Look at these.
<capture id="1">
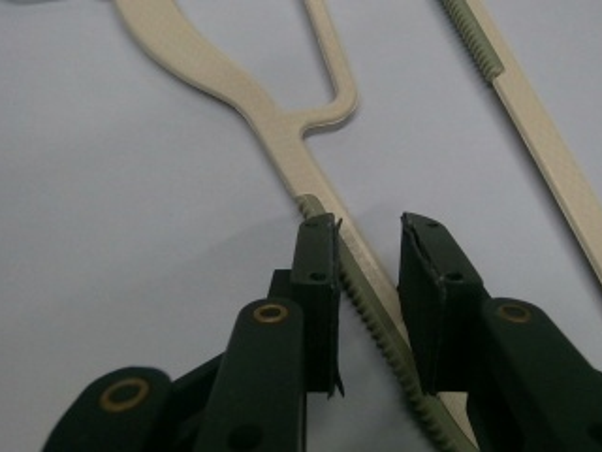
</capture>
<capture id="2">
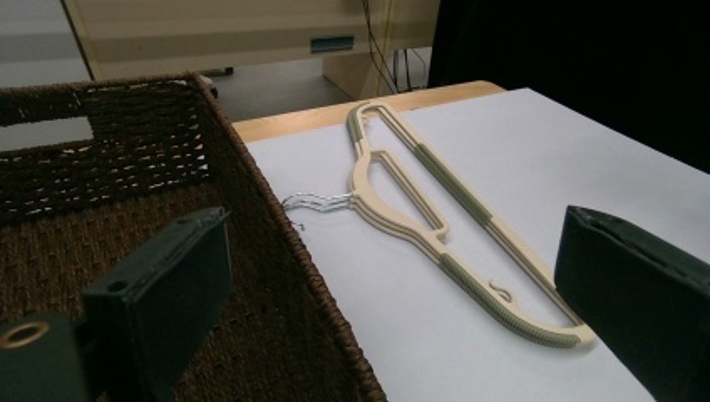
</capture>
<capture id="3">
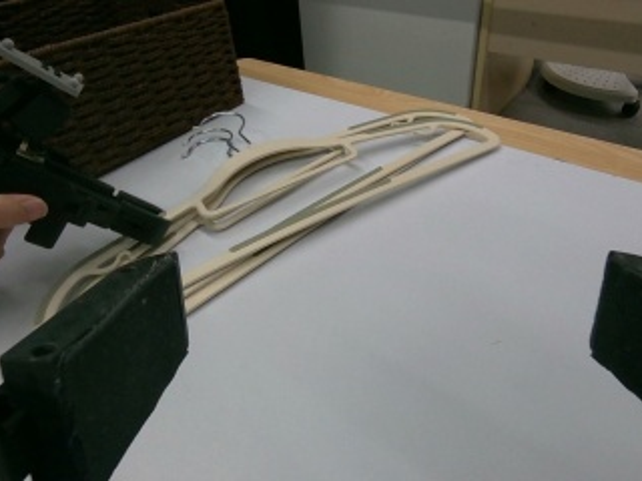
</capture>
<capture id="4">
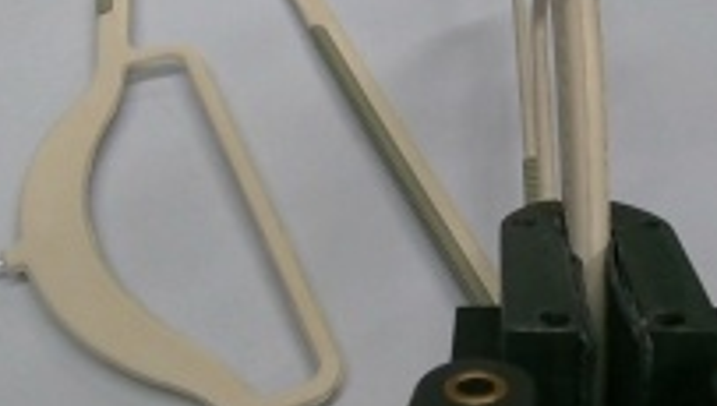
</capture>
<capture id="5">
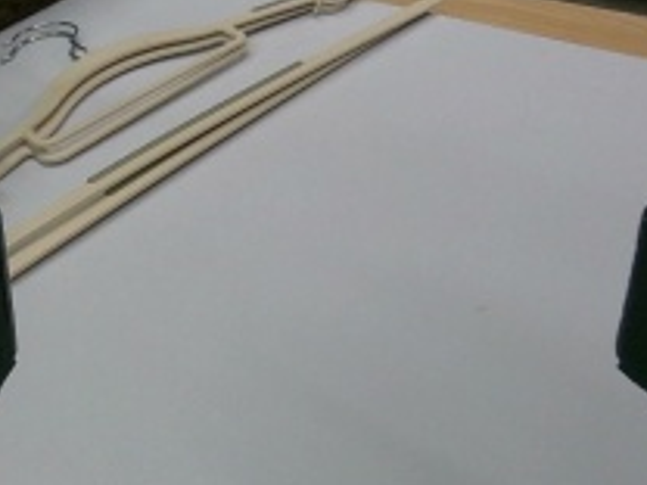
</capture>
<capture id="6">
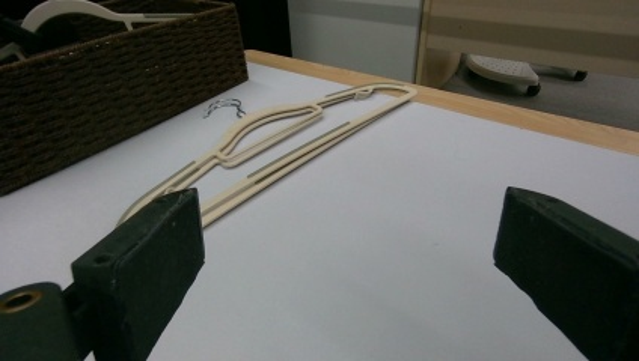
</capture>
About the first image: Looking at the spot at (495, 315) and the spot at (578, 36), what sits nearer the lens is the spot at (495, 315).
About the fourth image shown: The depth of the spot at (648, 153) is 29.9 centimetres.
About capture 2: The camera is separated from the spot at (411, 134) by 49.7 centimetres.
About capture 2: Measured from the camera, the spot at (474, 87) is 74.0 centimetres away.
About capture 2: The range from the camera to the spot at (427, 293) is 30.8 centimetres.
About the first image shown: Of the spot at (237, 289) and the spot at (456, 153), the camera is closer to the spot at (237, 289).
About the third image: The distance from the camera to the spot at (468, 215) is 34.9 centimetres.
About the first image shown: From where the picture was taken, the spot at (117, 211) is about 10.1 centimetres away.
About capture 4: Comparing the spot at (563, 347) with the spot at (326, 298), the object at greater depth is the spot at (326, 298).
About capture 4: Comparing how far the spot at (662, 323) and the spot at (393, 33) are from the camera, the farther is the spot at (393, 33).
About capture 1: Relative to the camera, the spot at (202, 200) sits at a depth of 10.1 centimetres.
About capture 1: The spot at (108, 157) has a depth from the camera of 10.7 centimetres.
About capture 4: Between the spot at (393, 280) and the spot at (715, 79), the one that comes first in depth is the spot at (393, 280).
